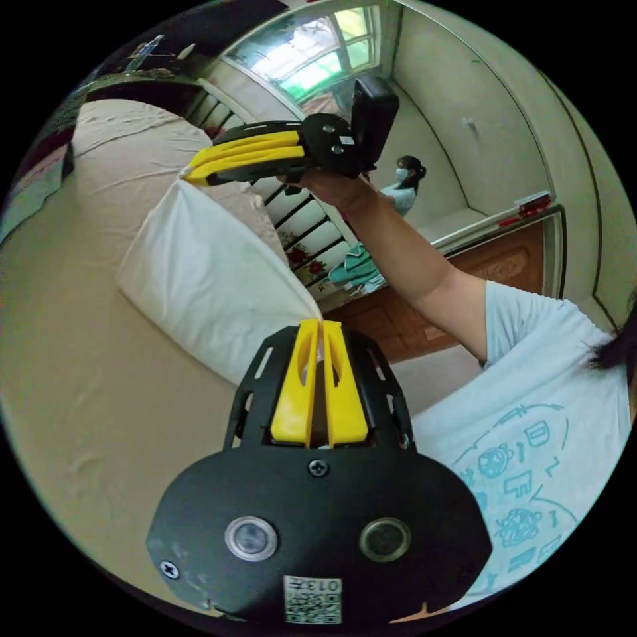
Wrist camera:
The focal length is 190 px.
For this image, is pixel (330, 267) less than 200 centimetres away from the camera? yes
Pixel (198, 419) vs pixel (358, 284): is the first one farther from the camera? no
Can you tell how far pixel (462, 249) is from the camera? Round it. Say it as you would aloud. seventy-eight centimetres
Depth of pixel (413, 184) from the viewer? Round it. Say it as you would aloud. one hundred fifteen centimetres
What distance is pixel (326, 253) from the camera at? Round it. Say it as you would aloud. ninety-three centimetres
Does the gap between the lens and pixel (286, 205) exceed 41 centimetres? yes
